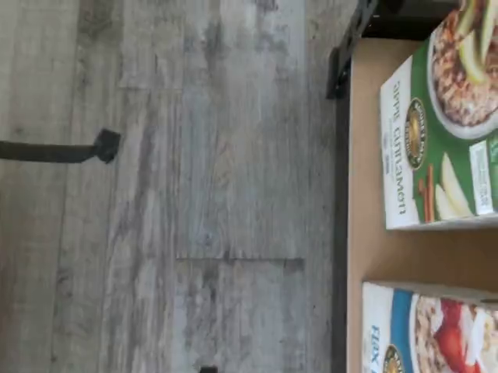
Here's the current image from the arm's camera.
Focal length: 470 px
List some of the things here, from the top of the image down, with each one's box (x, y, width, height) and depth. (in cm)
1. green oatmeal box: [381, 0, 117, 229]; 29.1 cm
2. cardboard box: [344, 39, 154, 334]; 40.0 cm
3. cardboard box: [362, 283, 136, 90]; 29.0 cm

